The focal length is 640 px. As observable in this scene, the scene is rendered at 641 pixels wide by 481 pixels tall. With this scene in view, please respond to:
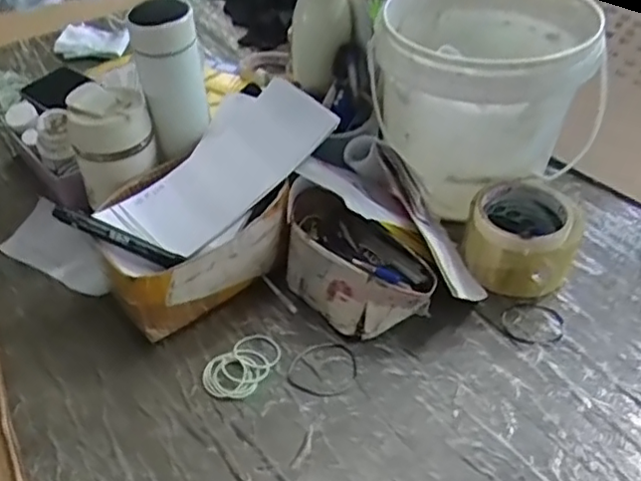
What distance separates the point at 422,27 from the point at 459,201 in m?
0.209

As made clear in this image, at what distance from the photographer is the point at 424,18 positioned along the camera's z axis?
2.380 feet

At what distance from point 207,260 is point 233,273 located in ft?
0.120

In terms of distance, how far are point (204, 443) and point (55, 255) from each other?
0.939 ft

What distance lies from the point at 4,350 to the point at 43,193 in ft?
0.750

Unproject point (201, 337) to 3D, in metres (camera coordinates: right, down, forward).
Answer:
(-0.114, 0.093, 0.605)

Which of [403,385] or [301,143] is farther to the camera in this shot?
[301,143]

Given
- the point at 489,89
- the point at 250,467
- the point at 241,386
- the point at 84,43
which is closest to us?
the point at 250,467

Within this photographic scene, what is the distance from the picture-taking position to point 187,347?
596 millimetres

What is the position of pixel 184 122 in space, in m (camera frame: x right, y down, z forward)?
(-0.139, -0.120, 0.647)

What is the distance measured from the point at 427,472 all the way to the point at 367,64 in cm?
39.8

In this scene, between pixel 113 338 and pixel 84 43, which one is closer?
pixel 113 338

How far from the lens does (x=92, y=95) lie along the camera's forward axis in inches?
24.53

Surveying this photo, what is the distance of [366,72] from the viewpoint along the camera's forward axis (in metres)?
0.677

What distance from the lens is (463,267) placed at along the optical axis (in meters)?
0.658

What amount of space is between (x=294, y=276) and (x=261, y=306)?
44 mm

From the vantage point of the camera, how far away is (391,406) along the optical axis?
0.555 meters

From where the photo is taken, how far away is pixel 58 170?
0.679 metres

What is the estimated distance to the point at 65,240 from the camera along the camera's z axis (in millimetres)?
677

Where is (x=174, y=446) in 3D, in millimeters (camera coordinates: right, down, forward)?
(-121, 171, 521)

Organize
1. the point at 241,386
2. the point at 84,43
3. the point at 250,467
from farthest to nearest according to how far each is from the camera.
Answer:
1. the point at 84,43
2. the point at 241,386
3. the point at 250,467

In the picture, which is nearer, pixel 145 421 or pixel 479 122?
pixel 145 421

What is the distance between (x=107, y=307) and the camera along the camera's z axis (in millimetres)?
625
